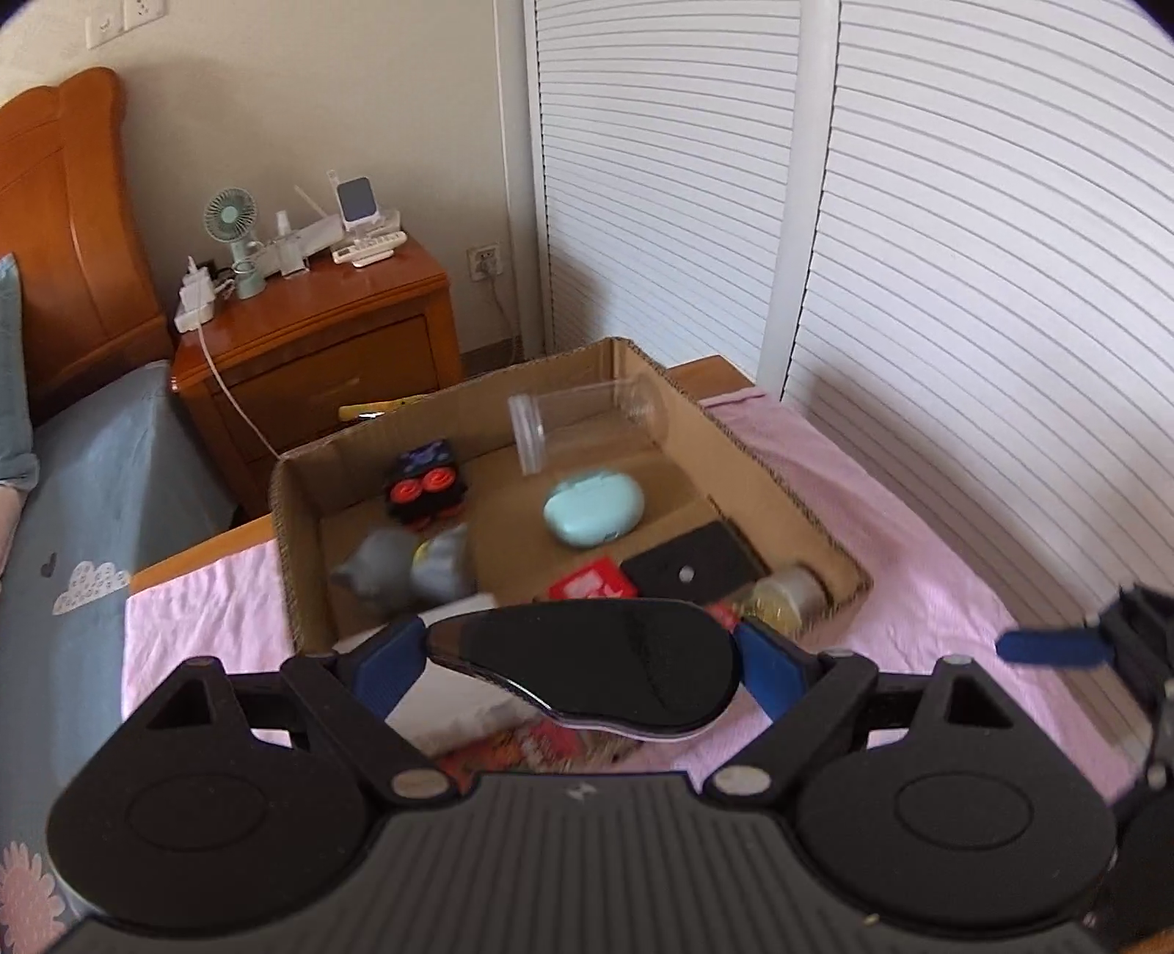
With y growing downward, would a filter keeping objects whose y is greater than the y of the black-red toy at (425, 485) keep the wooden nightstand at (336, 336)?
no
If an editor dragged the two together until they overlapped, respecting occlusion by depth, which of the wooden nightstand at (336, 336) or the black-red toy at (425, 485) would stay fully visible?
the black-red toy
